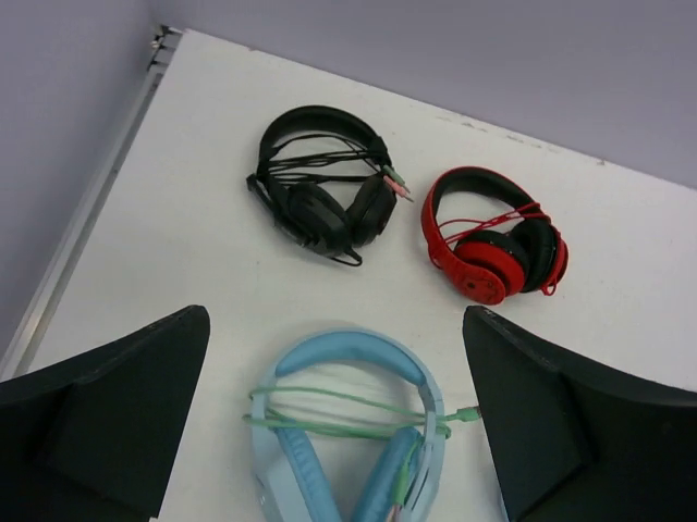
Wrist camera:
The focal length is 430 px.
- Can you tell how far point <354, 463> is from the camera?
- 43 centimetres.
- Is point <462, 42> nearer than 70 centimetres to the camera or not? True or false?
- True.
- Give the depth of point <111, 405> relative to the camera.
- 9 centimetres.
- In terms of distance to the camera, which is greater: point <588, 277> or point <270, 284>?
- Point <588, 277>.
